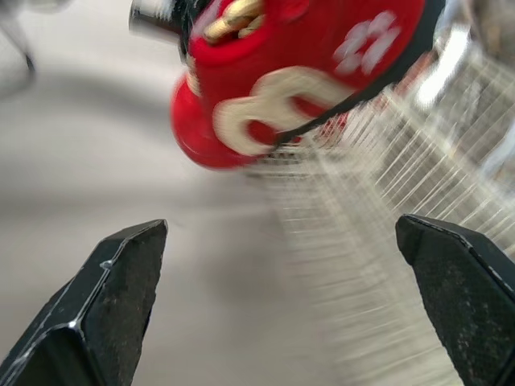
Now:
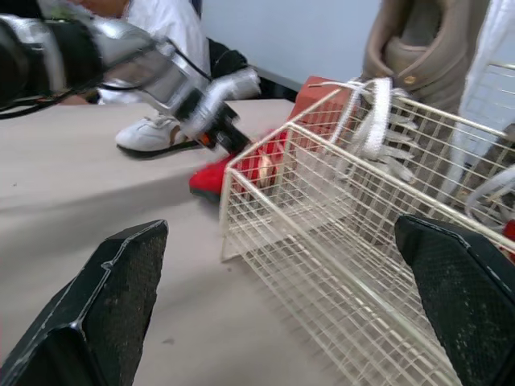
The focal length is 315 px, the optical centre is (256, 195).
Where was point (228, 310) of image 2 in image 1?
[232, 212]
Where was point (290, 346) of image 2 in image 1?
[274, 259]
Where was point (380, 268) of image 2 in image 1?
[382, 229]
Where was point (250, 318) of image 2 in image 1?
[248, 225]
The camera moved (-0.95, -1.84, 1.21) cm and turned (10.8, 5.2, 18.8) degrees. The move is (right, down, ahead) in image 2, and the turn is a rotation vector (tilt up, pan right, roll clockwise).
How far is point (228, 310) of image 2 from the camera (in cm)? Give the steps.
In image 1: (232, 212)
Lens distortion: small
Without the rotation = (232, 212) rotated by (-10.8, -5.2, -18.8) degrees = (219, 284)
Parallax in y = 284 - 310 = -26 px
Pixels from centre = 284 - 195 = 89 px
Depth = (focal length * move down - pixels from centre * move ahead) / parallax = (315 * (-1.84) - 89 * 1.21) / (-26) = (-579.6 - 107.69) / (-26) = -687.29 / (-26) = 26.4 cm
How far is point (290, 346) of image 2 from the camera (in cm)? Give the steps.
In image 1: (274, 259)
Lens distortion: small
Without the rotation = (274, 259) rotated by (-10.8, -5.2, -18.8) degrees = (277, 317)
Parallax in y = 317 - 346 = -29 px
Pixels from centre = 317 - 195 = 122 px
Depth = (focal length * move down - pixels from centre * move ahead) / parallax = (315 * (-1.84) - 122 * 1.21) / (-29) = (-579.6 - 147.62) / (-29) = -727.22 / (-29) = 25.1 cm
